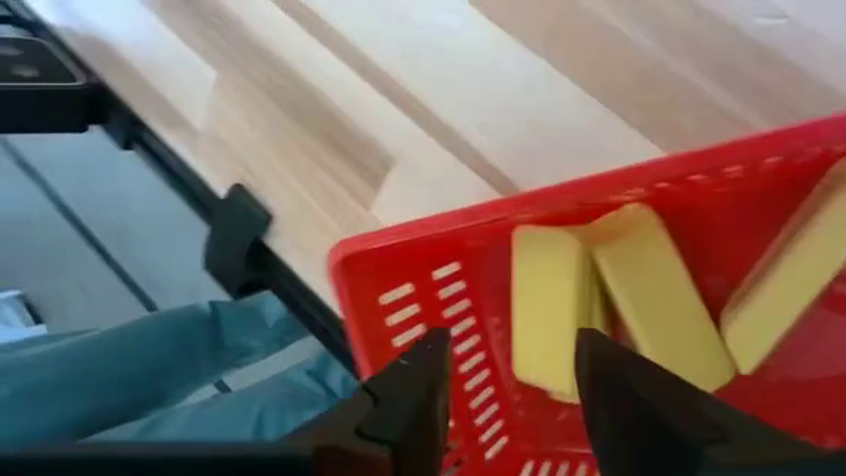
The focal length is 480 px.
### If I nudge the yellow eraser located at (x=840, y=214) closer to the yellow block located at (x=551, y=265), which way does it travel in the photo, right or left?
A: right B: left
B

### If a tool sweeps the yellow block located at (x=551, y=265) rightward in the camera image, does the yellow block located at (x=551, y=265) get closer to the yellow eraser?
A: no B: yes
B

